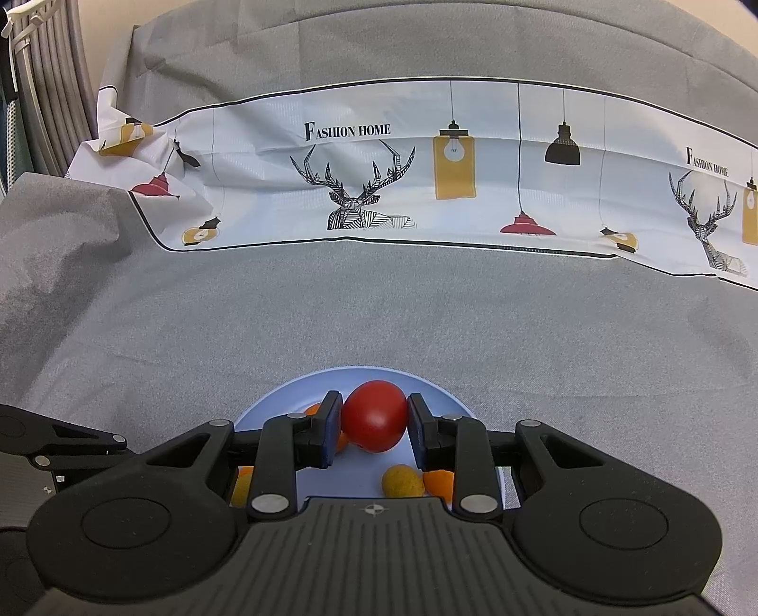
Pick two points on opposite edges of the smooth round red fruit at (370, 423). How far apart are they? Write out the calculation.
Real size ≈ 2.9 cm
Edges: (358, 445), (393, 384)
Apparent size = √((393 - 358)² + (445 - 384)²) = 70 px
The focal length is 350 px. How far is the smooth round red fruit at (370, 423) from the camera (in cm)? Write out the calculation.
Depth = focal length · real size / apparent size = 350 · 2.9 / 70 = 14.5 cm
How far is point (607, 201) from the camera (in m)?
0.453
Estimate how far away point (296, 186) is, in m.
0.530
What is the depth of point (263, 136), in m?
0.484
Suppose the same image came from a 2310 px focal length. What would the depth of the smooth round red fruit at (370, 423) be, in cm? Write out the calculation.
Depth = focal length · real size / apparent size = 2310 · 2.9 / 70 = 95.7 cm
